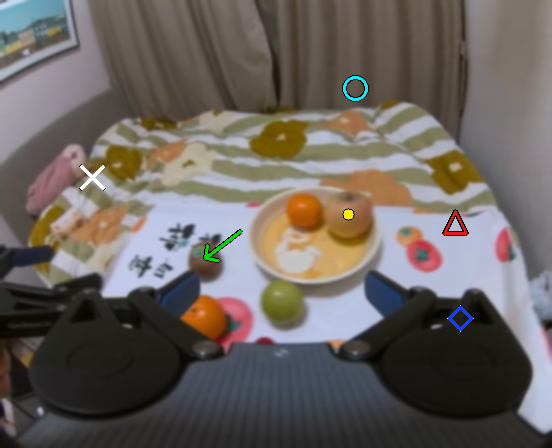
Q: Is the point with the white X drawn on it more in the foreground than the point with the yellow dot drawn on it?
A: no
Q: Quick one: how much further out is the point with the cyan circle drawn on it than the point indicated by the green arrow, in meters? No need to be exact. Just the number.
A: 0.87
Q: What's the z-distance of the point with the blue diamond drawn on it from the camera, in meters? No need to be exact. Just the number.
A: 0.06
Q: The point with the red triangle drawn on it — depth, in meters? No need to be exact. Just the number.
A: 0.38
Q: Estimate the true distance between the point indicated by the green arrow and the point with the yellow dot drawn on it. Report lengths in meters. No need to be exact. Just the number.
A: 0.21
